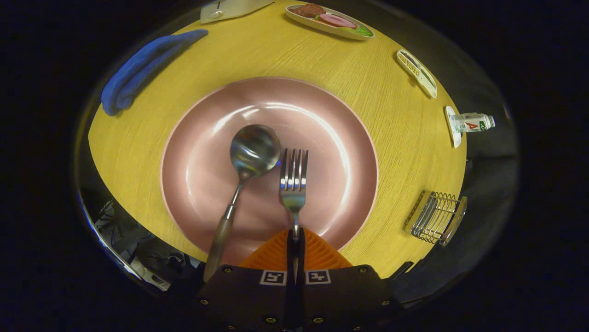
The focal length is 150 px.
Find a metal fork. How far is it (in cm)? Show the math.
Pixel: (293, 179)
Edges: (280, 193), (305, 195)
Size in the image = sqrt((305 - 280)^2 + (195 - 193)^2) = 25 px
True size ≈ 2.3 cm
Depth = focal length * true size / size in the image = 150 * 2.3 / 25 = 13.8 cm
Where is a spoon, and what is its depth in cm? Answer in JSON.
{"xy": [254, 152], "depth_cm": 10.5}
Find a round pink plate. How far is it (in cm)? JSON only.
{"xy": [315, 123], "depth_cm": 13.4}
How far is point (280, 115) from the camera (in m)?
0.127
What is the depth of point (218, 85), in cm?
11.2
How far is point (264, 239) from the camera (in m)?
0.131
